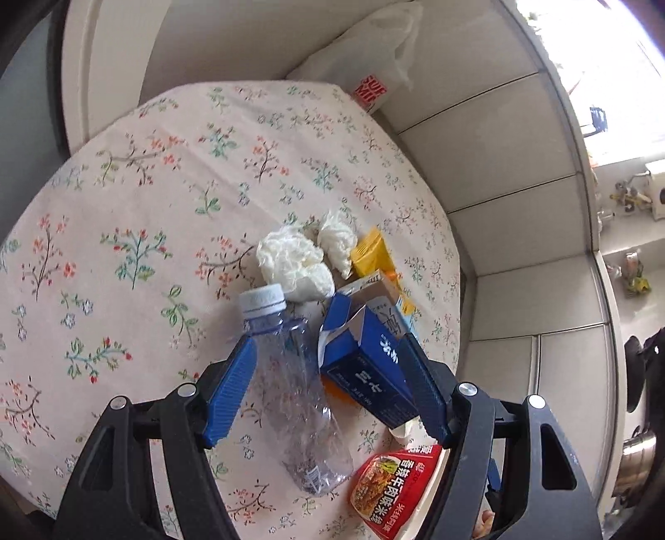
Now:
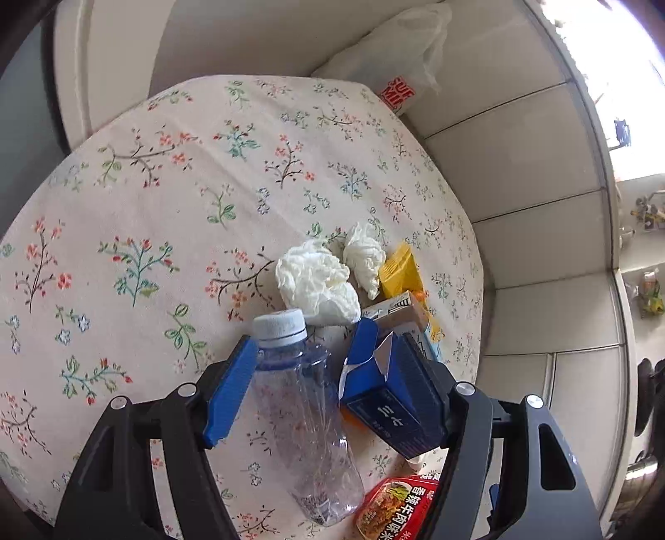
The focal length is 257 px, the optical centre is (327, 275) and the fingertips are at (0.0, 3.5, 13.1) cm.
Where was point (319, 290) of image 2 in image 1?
[296, 269]
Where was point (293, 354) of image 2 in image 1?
[274, 323]
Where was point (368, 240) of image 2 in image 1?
[340, 225]
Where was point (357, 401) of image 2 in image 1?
[336, 368]
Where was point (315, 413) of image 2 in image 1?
[299, 384]
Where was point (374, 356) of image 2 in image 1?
[348, 326]
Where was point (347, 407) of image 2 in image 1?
[327, 375]
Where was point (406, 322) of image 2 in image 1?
[378, 296]
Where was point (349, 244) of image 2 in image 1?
[322, 229]
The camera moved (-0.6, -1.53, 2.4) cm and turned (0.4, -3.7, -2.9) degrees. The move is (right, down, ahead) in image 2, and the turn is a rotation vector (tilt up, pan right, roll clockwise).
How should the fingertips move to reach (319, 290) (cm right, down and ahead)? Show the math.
Same point in image 1: (296, 269)
Lens distortion: small
Corrected for the turn = (296, 269) rotated by (-0.4, 3.7, 2.9) degrees = (313, 270)
Parallax in y = 270 - 290 = -20 px
Pixels from centre = 270 - 275 = -5 px
Depth = (focal length * move down - pixels from centre * move ahead) / parallax = (257 * (-1.53) - (-5) * 2.4) / (-20) = (-393.21 - (-12)) / (-20) = -381.21 / (-20) = 19.1 cm
Right of the camera = (x - centre x) * depth / focal length = (319 - 327) * 19.1 / 257 = -0.6 cm
Down from the camera = (y - centre y) * depth / focal length = (290 - 275) * 19.1 / 257 = 1.1 cm
From the fingertips = (right, down, depth) - fingertips = (-0.6, 1.1, 19.1) - (0.0, 3.5, 13.1) = (-0.6, -2.4, 6.0) cm
If I closed now, would that point be between the fingertips? no
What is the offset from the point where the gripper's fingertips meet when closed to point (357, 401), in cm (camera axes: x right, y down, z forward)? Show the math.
Same point in image 1: (336, 368)
Lens distortion: too large to triangulate
Depth by eye ~ 16.5 cm
Right of the camera ~ 2.1 cm
Down from the camera ~ 8.9 cm
From the fingertips = (right, down, depth) - fingertips = (2.1, 8.9, 16.5) - (0.0, 3.5, 13.1) = (2.1, 5.4, 3.4) cm
If I closed now, would that point be between the fingertips? no
